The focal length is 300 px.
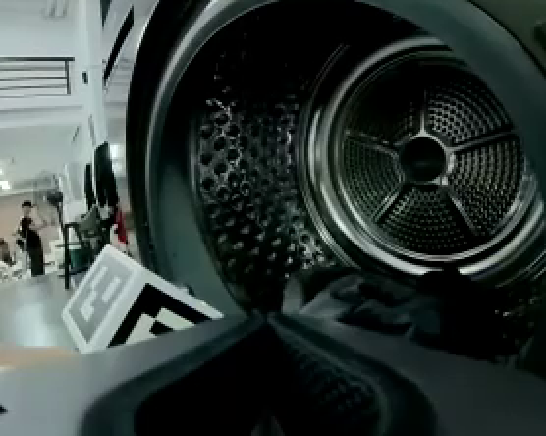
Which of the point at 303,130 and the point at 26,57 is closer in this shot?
the point at 303,130

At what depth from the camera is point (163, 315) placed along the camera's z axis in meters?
0.18

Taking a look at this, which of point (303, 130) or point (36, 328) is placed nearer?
point (303, 130)

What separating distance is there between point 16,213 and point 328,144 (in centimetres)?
571.9

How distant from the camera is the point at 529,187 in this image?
1.413 ft

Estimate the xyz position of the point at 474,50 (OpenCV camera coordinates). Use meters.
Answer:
(0.088, -0.069, 0.100)

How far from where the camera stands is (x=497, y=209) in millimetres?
484

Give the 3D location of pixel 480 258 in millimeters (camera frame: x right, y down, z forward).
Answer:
(402, 90, 519)

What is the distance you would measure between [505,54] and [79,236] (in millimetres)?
3633

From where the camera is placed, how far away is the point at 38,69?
3.66 metres

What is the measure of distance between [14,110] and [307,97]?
5109mm

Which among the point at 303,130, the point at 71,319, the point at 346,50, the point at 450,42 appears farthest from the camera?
the point at 303,130

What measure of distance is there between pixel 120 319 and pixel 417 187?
0.58 metres

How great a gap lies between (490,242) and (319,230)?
364mm

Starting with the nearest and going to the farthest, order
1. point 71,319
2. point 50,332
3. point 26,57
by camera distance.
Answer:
point 71,319, point 50,332, point 26,57

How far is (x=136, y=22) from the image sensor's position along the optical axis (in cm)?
25.6

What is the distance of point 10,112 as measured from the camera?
3.43m

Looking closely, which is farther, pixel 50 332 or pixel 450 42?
pixel 50 332

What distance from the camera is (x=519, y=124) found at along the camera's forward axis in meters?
0.10

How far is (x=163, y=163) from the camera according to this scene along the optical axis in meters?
0.34

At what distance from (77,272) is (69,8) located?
4564 millimetres

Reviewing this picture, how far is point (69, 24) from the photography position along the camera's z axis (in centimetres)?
395.3

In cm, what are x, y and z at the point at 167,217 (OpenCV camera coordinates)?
(-13.6, 0.1, 37.2)
